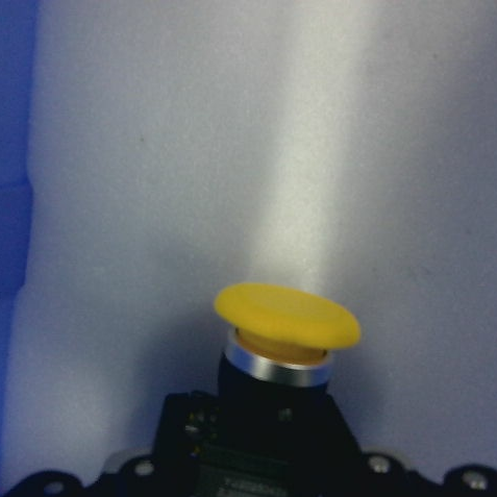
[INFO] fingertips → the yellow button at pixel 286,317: 2 inches.
